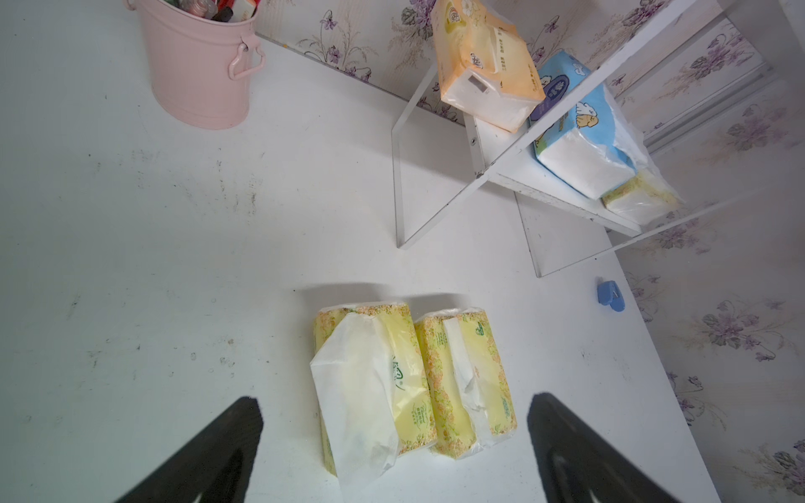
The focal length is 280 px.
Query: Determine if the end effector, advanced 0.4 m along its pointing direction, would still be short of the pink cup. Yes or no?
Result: no
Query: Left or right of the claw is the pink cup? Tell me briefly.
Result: Easy: left.
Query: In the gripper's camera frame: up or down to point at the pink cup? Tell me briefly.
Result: Should be up.
